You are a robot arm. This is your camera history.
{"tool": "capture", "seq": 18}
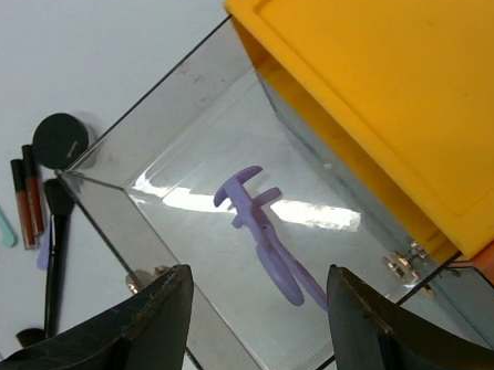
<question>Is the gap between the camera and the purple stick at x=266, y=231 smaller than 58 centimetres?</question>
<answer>yes</answer>
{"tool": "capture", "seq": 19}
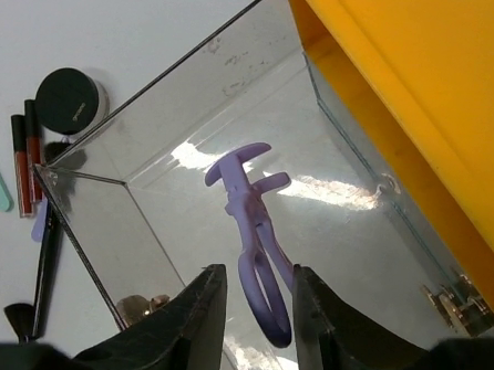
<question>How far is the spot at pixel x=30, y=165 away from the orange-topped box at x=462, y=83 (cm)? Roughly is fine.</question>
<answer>41</answer>
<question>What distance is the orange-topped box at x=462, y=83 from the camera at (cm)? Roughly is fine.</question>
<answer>14</answer>
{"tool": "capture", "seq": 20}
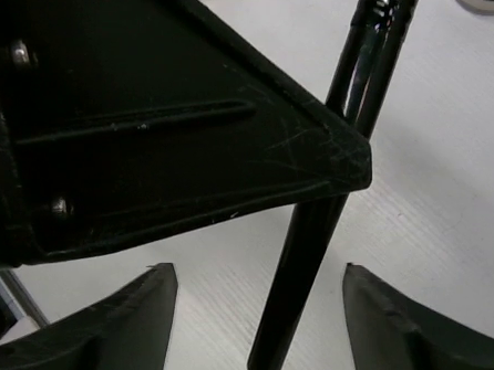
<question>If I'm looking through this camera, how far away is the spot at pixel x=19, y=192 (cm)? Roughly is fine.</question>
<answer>8</answer>
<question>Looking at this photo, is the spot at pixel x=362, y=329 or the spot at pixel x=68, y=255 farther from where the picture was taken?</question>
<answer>spot at pixel x=362, y=329</answer>
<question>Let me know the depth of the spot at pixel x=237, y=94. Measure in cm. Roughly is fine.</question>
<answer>10</answer>
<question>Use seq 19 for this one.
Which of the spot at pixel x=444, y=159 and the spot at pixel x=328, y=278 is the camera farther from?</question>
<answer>spot at pixel x=328, y=278</answer>
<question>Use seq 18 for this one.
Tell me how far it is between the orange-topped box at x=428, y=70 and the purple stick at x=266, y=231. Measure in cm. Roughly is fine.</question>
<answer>26</answer>
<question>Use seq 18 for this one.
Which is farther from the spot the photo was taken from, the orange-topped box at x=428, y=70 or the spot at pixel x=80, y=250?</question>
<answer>spot at pixel x=80, y=250</answer>
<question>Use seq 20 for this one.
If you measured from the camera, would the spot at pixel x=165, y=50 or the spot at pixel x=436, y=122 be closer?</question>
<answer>spot at pixel x=165, y=50</answer>
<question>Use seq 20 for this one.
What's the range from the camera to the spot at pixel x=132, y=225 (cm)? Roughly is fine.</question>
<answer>9</answer>
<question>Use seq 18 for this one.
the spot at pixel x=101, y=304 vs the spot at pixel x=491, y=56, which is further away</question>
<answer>spot at pixel x=101, y=304</answer>
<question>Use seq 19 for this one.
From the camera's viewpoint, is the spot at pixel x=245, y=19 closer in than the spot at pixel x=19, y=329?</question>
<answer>yes</answer>
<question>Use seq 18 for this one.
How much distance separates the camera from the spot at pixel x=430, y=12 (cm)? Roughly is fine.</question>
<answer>19</answer>
